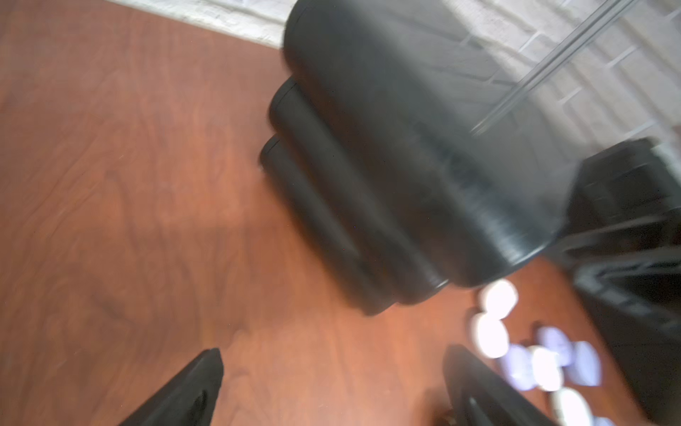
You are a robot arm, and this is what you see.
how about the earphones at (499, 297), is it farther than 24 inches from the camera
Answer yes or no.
no
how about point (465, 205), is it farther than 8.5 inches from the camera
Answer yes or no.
no
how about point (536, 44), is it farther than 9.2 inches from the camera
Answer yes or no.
yes
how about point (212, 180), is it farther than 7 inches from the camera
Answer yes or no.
yes
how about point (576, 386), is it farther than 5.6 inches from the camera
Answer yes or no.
yes
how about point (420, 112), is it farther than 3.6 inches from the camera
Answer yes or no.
yes
